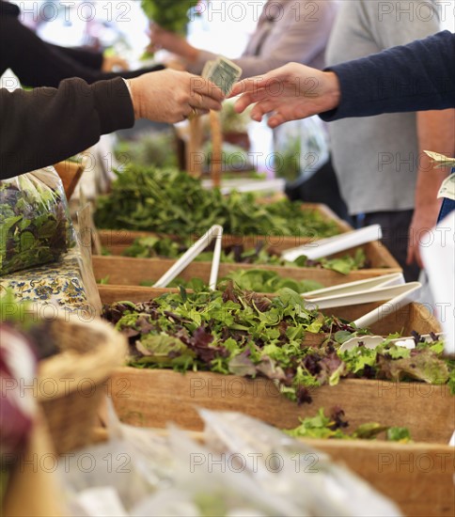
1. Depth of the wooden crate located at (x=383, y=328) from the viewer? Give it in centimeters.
171
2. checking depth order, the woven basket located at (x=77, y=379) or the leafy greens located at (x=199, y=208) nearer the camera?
woven basket
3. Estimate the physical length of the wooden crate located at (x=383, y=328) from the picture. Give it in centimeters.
59
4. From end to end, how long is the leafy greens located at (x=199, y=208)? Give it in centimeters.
55
